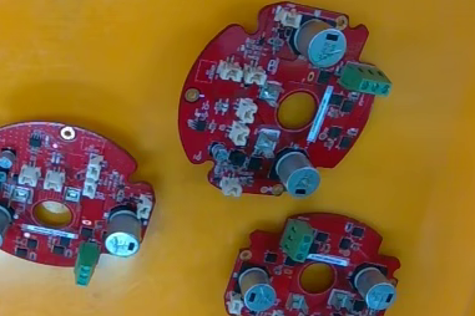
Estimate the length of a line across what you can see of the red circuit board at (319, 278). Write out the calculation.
True size ≈ 9.5 cm
Endpoints: (225, 297), (399, 263)
Size in pixels = √((399 - 225)² + (297 - 263)²) = 177 px
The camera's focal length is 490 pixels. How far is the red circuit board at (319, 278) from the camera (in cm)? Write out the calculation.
Depth = focal length · true size / size in pixels = 490 · 9.5 / 177 = 26.3 cm
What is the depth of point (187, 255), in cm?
25.9
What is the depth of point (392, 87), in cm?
22.5
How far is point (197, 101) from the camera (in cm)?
20.8
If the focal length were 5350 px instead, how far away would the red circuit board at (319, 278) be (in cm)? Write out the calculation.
Depth = focal length · true size / size in pixels = 5350 · 9.5 / 177 = 287.1 cm
